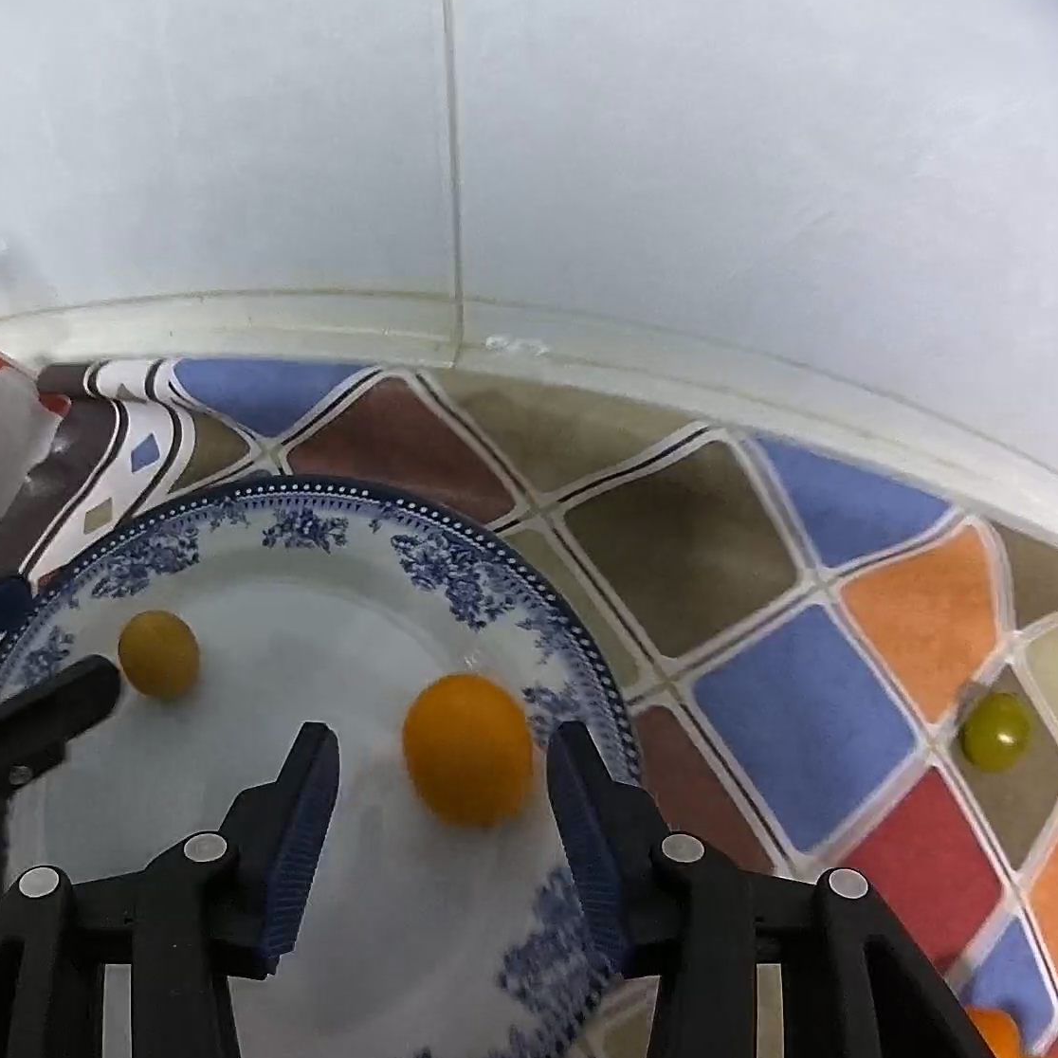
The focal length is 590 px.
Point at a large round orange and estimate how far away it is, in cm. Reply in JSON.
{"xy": [468, 750], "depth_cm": 13.2}
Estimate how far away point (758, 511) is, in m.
0.17
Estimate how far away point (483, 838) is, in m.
0.14
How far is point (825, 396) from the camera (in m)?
0.17
